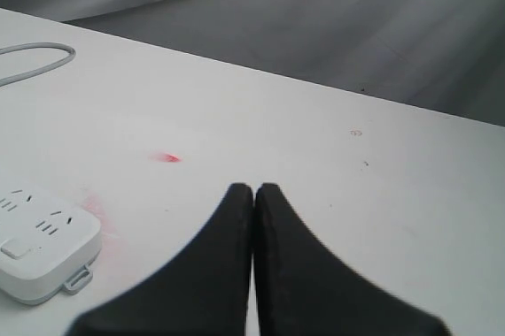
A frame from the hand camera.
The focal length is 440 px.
which direction does the switch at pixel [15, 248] have to move sideways to be centered in the pic?
a. right
b. left
a. right

Quick one: left or right to line the gripper up with the power strip?
a. left
b. right
a. left

